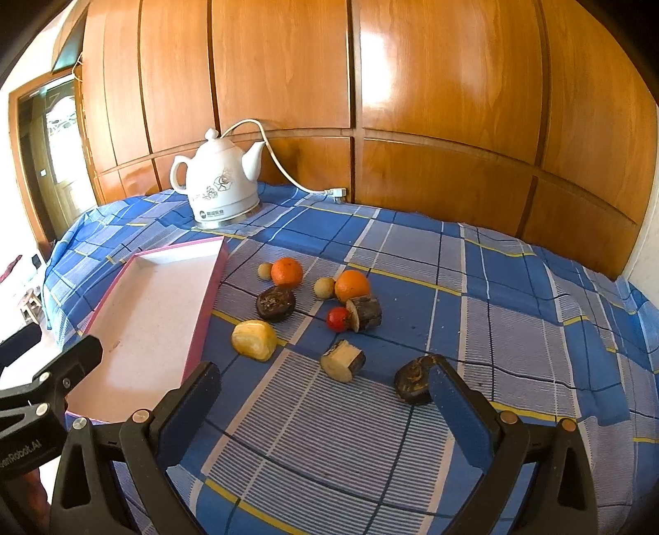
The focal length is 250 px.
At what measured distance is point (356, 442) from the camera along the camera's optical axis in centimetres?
17.3

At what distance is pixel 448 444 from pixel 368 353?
0.392ft

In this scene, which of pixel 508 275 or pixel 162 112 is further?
pixel 162 112

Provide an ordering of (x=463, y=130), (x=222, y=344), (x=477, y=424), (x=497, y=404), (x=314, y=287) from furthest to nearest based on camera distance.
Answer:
(x=463, y=130) → (x=314, y=287) → (x=222, y=344) → (x=497, y=404) → (x=477, y=424)

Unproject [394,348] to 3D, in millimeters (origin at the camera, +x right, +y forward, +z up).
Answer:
(72, 247, -62)

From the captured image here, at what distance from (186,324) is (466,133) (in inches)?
21.76

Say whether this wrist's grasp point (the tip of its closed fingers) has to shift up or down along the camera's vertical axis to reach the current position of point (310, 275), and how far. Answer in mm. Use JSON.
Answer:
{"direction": "up", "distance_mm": 54}

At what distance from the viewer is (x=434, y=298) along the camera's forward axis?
30.0 cm

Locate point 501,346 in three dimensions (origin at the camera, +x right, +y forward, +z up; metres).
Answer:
(0.204, 0.234, -0.067)

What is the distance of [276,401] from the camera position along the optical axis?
0.202 meters

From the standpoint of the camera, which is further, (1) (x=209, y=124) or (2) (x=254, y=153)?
(1) (x=209, y=124)

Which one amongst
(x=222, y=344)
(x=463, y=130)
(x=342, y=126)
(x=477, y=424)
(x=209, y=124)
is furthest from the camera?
(x=209, y=124)

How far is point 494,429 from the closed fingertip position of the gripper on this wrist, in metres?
0.090

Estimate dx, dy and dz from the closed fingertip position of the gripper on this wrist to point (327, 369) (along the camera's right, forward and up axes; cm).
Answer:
(0.2, 9.0, -3.6)

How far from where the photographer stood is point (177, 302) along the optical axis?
0.972ft

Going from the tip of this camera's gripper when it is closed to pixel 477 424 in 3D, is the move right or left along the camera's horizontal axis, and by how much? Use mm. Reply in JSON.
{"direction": "right", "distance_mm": 48}

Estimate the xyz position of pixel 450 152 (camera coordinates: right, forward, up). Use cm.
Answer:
(24.5, 39.5, 26.4)

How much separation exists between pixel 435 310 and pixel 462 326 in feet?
0.131

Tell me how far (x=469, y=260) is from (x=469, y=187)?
0.180 metres

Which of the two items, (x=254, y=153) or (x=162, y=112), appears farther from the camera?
(x=162, y=112)

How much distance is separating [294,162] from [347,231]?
0.254 meters

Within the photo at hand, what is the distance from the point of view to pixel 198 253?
373 mm

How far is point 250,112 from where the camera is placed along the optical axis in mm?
491

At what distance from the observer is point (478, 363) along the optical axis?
0.222 meters

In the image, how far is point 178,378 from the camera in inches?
8.29

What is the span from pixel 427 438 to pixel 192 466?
7.79 inches

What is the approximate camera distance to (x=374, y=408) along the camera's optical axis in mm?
198
